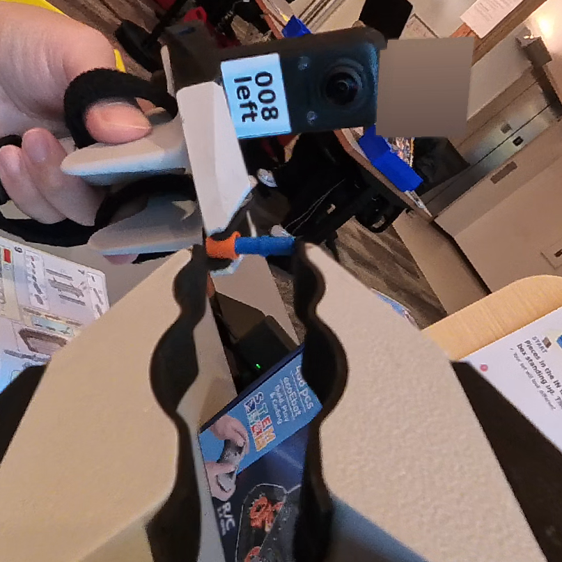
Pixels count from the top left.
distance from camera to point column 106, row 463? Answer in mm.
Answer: around 75 mm
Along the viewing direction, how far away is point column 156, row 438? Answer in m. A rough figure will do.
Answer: around 0.08 m
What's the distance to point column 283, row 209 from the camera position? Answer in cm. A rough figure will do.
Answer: around 348 cm
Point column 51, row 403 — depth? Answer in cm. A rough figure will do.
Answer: around 8 cm
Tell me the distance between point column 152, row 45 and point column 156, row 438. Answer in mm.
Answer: around 3661 mm
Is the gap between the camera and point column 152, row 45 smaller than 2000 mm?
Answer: no
